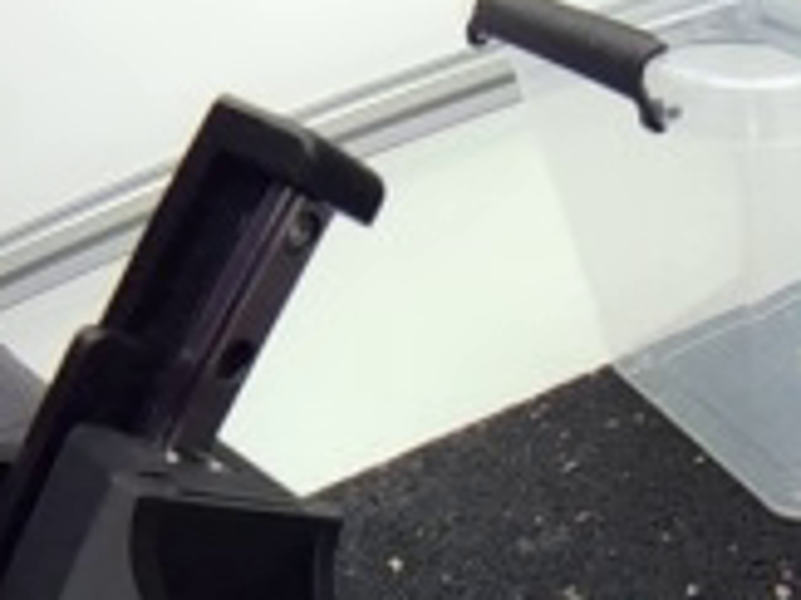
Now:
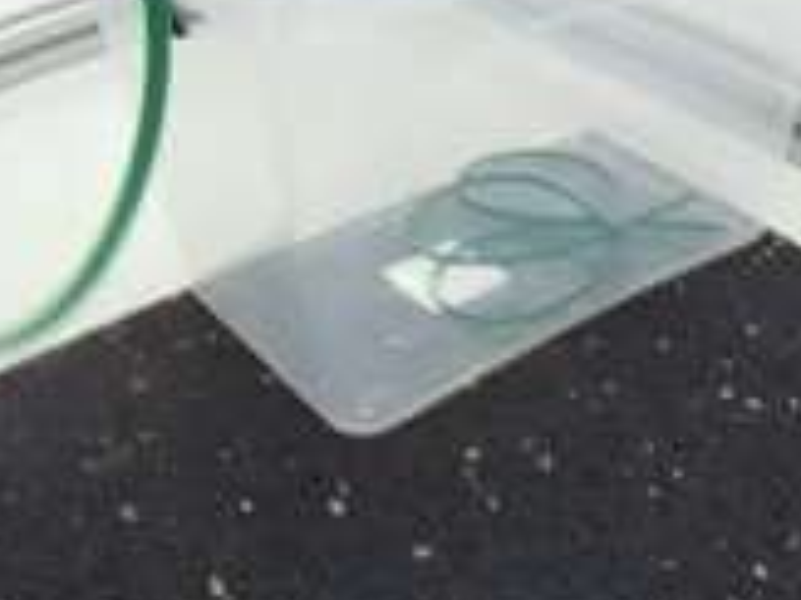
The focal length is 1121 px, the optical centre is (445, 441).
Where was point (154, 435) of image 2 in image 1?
[590, 515]
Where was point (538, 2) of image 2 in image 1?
out of view
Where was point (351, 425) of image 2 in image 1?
[790, 509]
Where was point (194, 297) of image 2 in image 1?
[615, 373]
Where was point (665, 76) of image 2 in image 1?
out of view
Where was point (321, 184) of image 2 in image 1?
[785, 277]
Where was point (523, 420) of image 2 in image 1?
out of view
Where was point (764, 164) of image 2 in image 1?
out of view
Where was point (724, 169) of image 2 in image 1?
out of view
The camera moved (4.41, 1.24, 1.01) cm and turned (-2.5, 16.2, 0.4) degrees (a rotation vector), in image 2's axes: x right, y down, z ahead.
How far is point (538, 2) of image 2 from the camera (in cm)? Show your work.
In image 1: out of view, so can't triangulate
Depth ≈ 32.2 cm
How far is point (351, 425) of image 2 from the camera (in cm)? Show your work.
In image 1: (790, 509)
Lens distortion: too large to triangulate
Depth ≈ 40.1 cm
